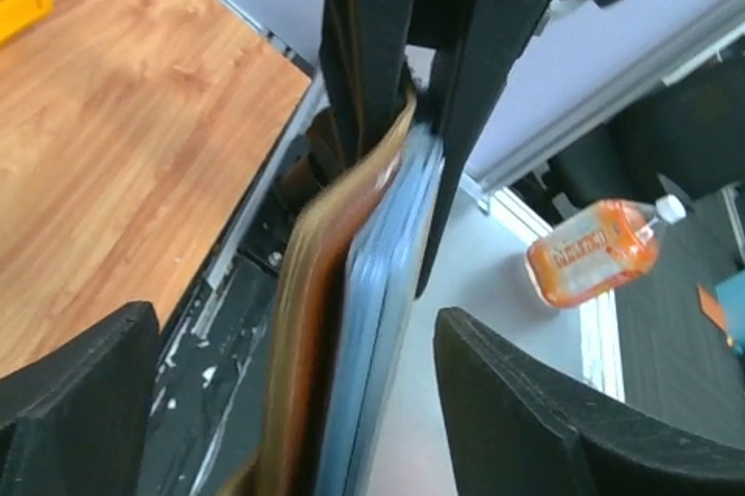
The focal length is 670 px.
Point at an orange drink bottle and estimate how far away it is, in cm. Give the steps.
Location: (596, 251)
Edges: (532, 282), (684, 206)
Span in pixels = √((684 - 532)² + (282 - 206)²) = 170 px
Physical span ≈ 20.4 cm
Depth = focal length · physical span / span in pixels = 670 · 20.4 / 170 = 80.4 cm
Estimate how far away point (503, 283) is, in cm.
87.7
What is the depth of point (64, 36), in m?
0.63
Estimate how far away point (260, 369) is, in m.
0.57
